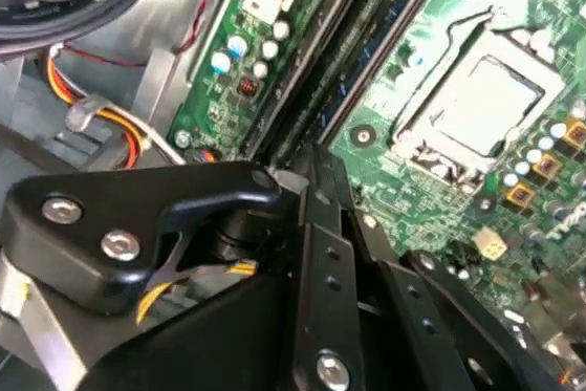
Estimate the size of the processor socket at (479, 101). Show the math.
True span ≈ 6.5 cm
Endpoints: (427, 169), (522, 47)
Span in pixels = √((522 − 427)² + (169 − 47)²) = 155 px
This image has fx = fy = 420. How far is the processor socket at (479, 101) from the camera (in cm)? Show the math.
Distance = focal length × true span / span in pixels = 420 × 6.5 / 155 = 17.6 cm
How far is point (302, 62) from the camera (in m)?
0.16
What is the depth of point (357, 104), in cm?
18.5
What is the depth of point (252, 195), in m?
0.11
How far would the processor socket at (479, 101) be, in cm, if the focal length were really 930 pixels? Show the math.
Distance = focal length × true span / span in pixels = 930 × 6.5 / 155 = 39.0 cm
